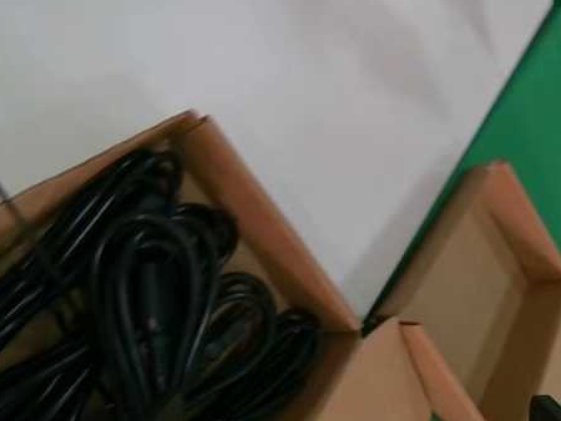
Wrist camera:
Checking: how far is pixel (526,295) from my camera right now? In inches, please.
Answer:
22.5 inches
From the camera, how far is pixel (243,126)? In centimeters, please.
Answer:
37.6 centimeters
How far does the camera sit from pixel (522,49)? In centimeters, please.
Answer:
69.4 centimeters
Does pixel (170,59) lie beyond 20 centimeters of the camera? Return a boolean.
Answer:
true
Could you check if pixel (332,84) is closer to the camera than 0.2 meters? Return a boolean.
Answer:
false
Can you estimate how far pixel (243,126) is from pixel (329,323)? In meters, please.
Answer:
0.160 meters
